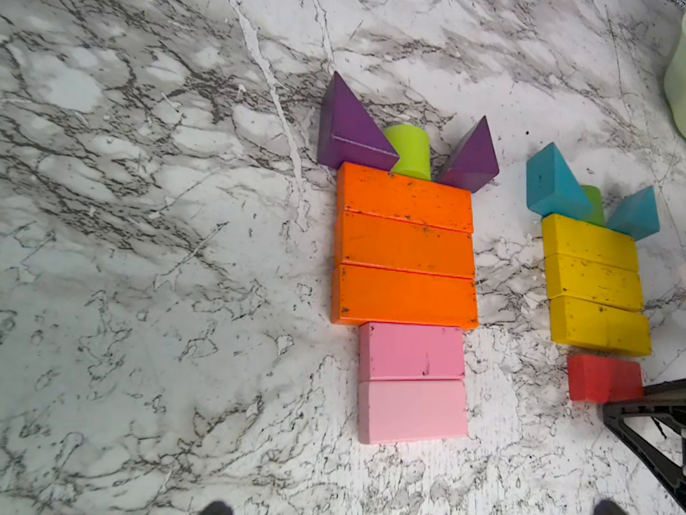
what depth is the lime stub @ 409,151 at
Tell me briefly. Approximately 10.5 in.
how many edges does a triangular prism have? Nine edges
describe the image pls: Two similar figures made of coloured blocks lie on a white and grey marbled surface, one with an orange body and a smaller one with a yellow body, with a dark gripper part at the lower right.
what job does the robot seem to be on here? It seems to be building a smaller copy of a flat block figure next to a larger one.
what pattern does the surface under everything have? It has a marble-look pattern, white with grey veins.
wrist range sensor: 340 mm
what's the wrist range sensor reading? The wrist range sensor reads 340 mm.
